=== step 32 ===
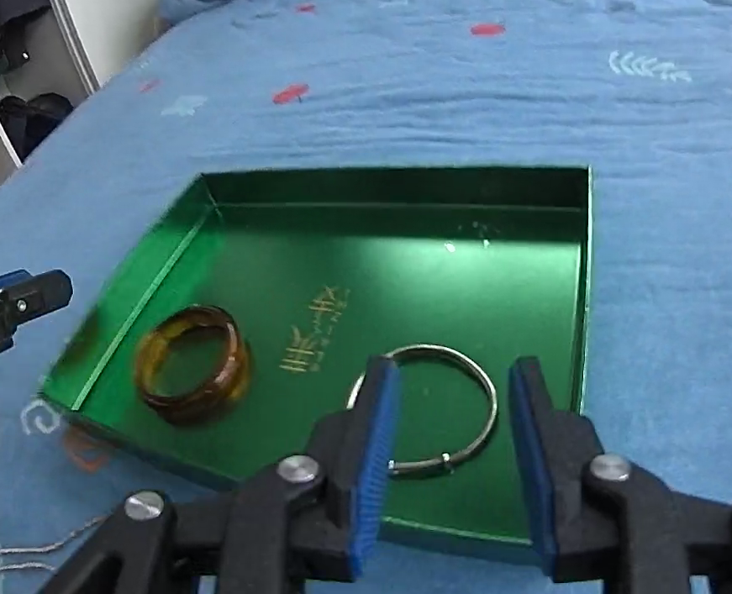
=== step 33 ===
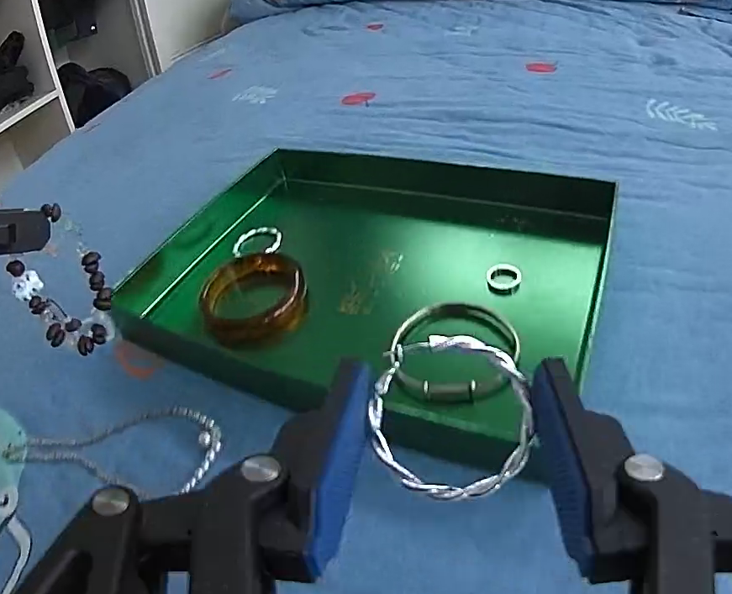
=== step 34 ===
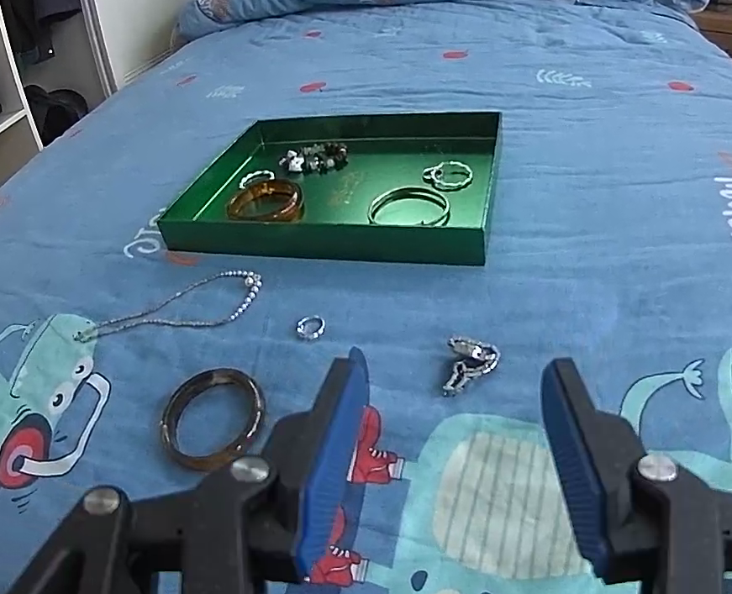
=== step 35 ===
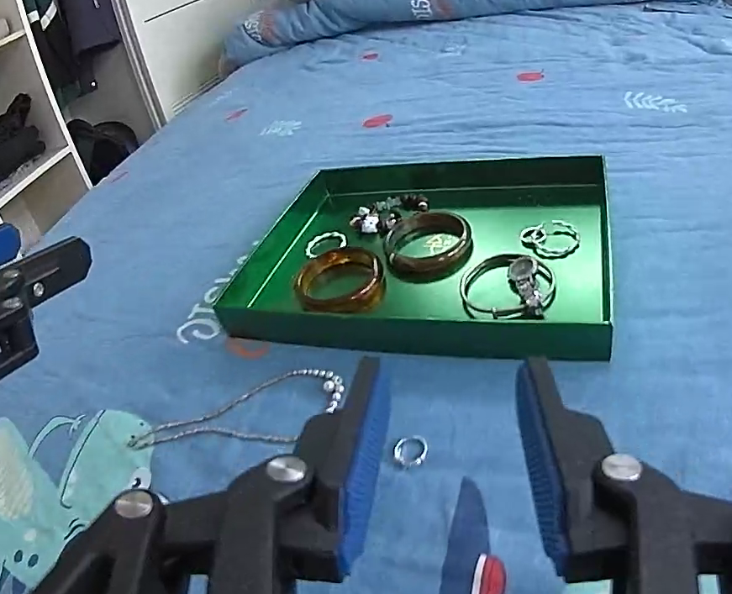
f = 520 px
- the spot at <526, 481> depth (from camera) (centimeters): 25.8
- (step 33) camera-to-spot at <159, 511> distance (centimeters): 7.8
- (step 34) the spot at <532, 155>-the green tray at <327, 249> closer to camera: green tray at <327, 249>
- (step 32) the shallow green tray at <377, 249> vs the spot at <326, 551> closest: spot at <326, 551>
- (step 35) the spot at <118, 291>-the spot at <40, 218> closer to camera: spot at <118, 291>
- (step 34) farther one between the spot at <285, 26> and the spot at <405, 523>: spot at <285, 26>
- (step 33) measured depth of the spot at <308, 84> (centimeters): 69.6
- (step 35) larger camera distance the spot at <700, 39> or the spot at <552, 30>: spot at <552, 30>
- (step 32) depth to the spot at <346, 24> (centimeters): 71.3
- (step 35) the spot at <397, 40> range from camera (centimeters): 112.6
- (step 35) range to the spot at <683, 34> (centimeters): 77.6
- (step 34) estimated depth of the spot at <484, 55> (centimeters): 78.7
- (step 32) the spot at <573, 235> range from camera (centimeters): 28.5
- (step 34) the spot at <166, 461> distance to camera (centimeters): 30.6
